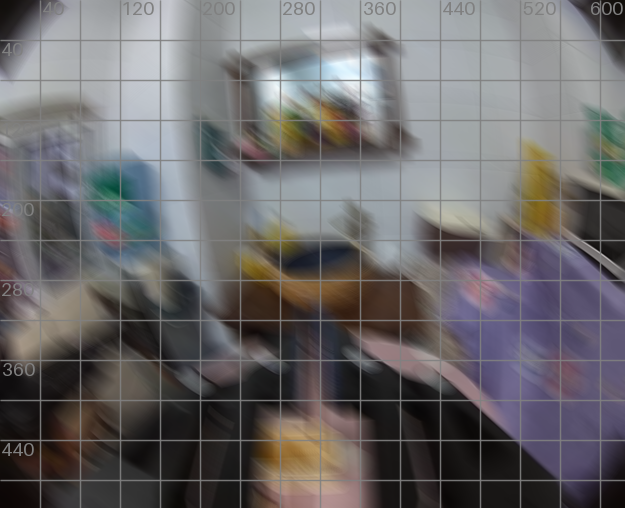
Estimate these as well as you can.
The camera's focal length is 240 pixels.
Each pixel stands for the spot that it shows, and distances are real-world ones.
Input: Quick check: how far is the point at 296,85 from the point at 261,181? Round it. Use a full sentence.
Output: As the crow flies, the point at 296,85 to the point at 261,181 is 49cm.
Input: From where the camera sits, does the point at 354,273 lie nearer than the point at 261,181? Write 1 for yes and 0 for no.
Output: 1
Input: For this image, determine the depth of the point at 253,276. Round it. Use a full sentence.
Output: In this image, the depth of the point at 253,276 is roughly 109cm.
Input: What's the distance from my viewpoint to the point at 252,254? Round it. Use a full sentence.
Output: The point at 252,254 lies at roughly 112cm from the camera.
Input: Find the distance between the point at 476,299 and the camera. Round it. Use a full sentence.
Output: Relative to the camera, the point at 476,299 sits at a depth of 58cm.
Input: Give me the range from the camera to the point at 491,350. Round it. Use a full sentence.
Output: The distance from the camera to the point at 491,350 is 52cm.
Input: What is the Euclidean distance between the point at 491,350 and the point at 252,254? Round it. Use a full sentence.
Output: Going straight from the point at 491,350 to the point at 252,254 covers 106cm.
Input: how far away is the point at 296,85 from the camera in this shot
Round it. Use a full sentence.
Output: The point at 296,85 sits 88cm from the camera.
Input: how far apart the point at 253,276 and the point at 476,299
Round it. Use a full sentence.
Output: distance from the point at 253,276 to the point at 476,299 is roughly 92cm
